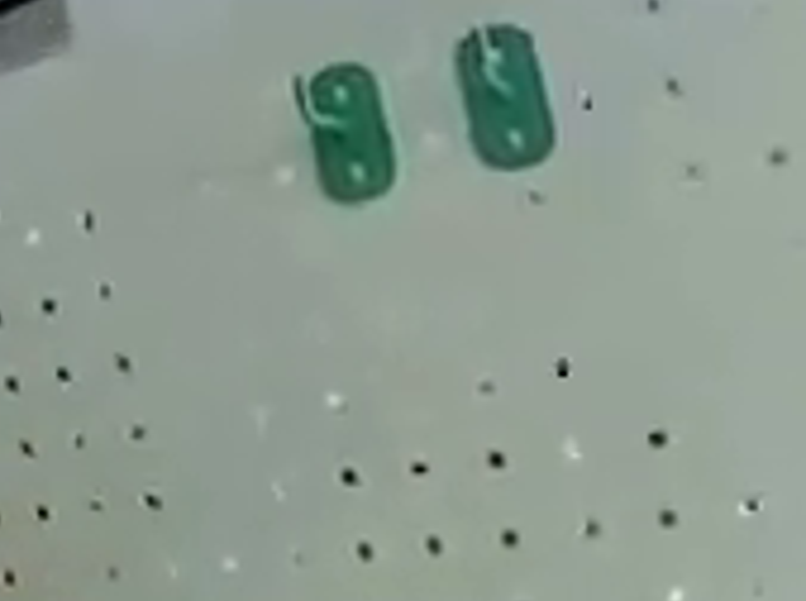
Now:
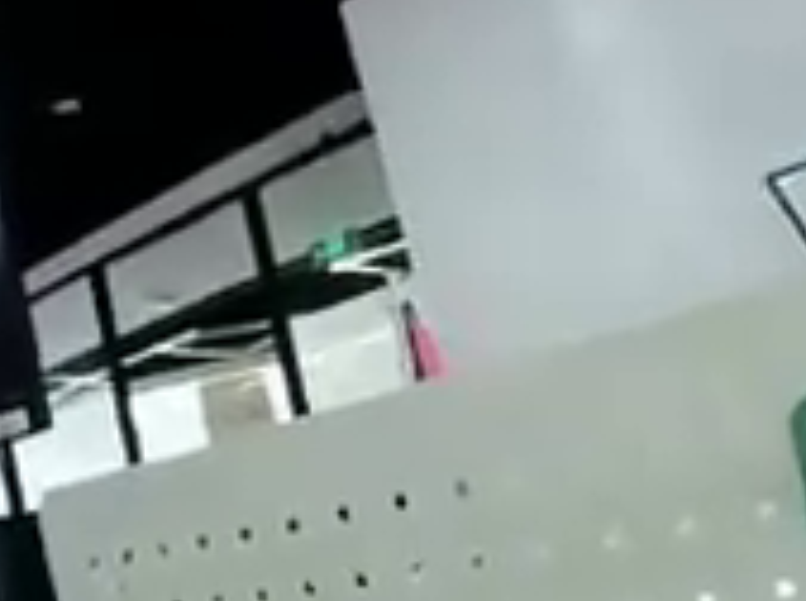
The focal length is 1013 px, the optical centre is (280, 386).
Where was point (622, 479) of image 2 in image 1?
[157, 154]
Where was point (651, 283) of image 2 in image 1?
hidden
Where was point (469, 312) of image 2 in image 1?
hidden
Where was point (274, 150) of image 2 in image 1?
out of view
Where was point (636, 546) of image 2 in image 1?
[168, 214]
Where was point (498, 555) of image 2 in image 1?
[51, 232]
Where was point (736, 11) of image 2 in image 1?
out of view
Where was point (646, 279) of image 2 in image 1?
hidden
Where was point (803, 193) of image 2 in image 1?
hidden
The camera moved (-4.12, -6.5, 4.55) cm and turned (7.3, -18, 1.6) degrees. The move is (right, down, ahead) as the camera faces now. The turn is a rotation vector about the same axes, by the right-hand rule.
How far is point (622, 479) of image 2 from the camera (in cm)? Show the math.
In image 1: (157, 154)
Lens distortion: too large to triangulate
Depth ≈ 30.0 cm
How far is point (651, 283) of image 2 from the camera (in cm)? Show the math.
In image 1: hidden, so can't triangulate
Depth ≈ 255.4 cm
